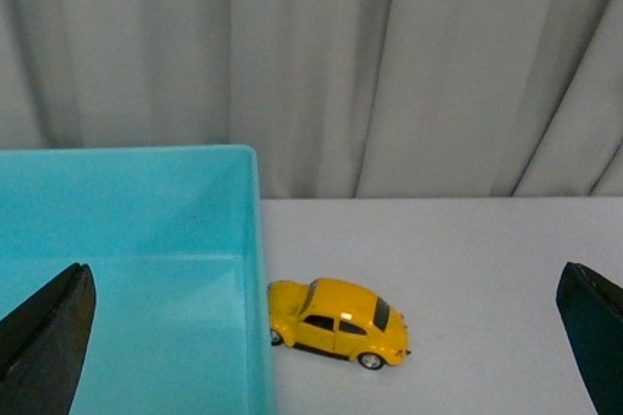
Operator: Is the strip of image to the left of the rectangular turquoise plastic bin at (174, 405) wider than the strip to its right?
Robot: no
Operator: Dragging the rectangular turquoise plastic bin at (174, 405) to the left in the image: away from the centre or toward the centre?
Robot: away from the centre
